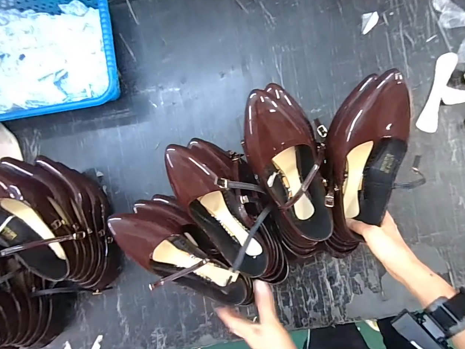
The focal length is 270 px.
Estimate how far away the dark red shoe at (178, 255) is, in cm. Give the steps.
Edge pixels: (107, 220), (253, 293)
Physical size across the line of sight: about 25.2 cm
Size in the image = sqrt((253 - 107)^2 + (293 - 220)^2) = 163 px
Depth = focal length * physical size / size in the image = 270 * 25.2 / 163 = 41.7 cm
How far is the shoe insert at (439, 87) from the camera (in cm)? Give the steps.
Edge pixels: (451, 52), (424, 132)
Physical size across the line of sight: about 15.9 cm
Size in the image = sqrt((451 - 424)^2 + (132 - 52)^2) = 84 px
Depth = focal length * physical size / size in the image = 270 * 15.9 / 84 = 51.1 cm
